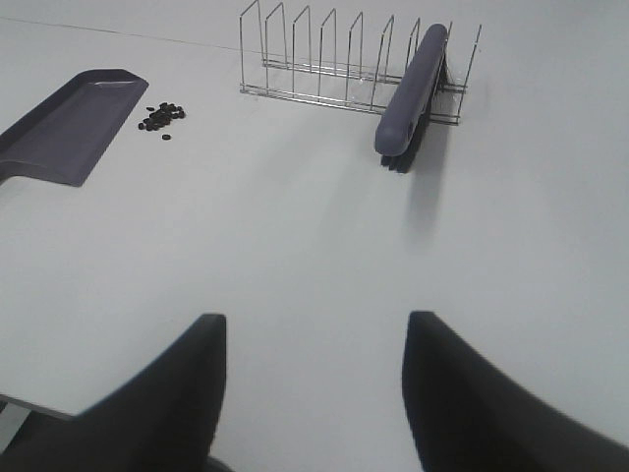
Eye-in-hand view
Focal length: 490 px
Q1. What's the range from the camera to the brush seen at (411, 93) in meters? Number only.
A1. 0.455

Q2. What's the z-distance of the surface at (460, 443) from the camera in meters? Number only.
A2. 0.085

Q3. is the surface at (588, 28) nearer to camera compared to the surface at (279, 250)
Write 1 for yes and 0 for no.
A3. 0

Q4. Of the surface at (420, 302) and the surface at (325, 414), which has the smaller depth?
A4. surface at (325, 414)

